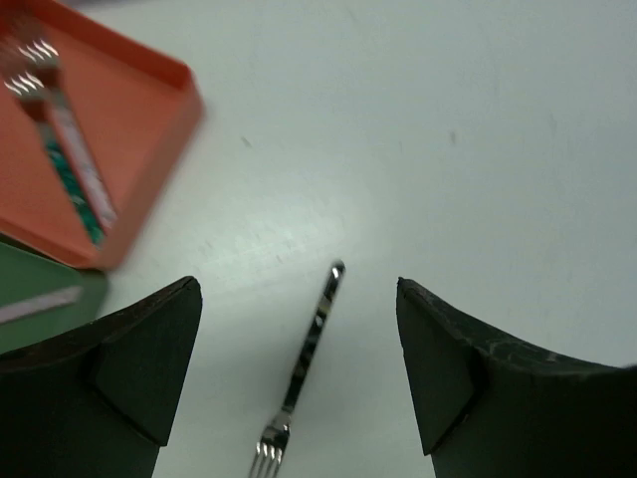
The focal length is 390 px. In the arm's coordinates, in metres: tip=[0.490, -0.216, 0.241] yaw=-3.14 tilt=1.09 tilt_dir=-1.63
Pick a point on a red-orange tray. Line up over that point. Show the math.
Red-orange tray: at (134, 110)
Going straight down, the gripper lands at: (277, 307)
Gap right in the picture ~ -0.141 m
Gap up in the picture ~ 0.184 m
Picture right, in the arm's axes = (cos(yaw), sin(yaw)) = (cos(-3.14), sin(-3.14)) = (-1.000, -0.002)
Picture up, in the arm's axes = (-sin(yaw), cos(yaw)) = (0.002, -1.000)
Move = gap right * picture right + gap up * picture up = -0.141 * (-1.000, -0.002) + 0.184 * (0.002, -1.000) = (0.141, -0.184) m
Target = tip + move = (0.490, -0.216) + (0.141, -0.184) = (0.631, -0.400) m
Length of the move = sqrt(0.141**2 + (-0.184)**2) = 0.232 m
Lined up already (within 0.02 m)? 0.232 >= 0.02, so no
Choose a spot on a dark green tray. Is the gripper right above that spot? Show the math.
Dark green tray: at (40, 284)
Going straight down, the gripper lands at: (277, 307)
Gap right in the picture ~ -0.209 m
Gap up in the picture ~ 0.017 m
Picture right, in the arm's axes = (cos(yaw), sin(yaw)) = (cos(-3.14), sin(-3.14)) = (-1.000, -0.002)
Picture up, in the arm's axes = (-sin(yaw), cos(yaw)) = (0.002, -1.000)
Move = gap right * picture right + gap up * picture up = -0.209 * (-1.000, -0.002) + 0.017 * (0.002, -1.000) = (0.209, -0.017) m
Target = tip + move = (0.490, -0.216) + (0.209, -0.017) = (0.699, -0.233) m
Length of the move = sqrt(0.209**2 + (-0.017)**2) = 0.210 m
Lined up (within 0.02 m)? 0.210 >= 0.02, so no
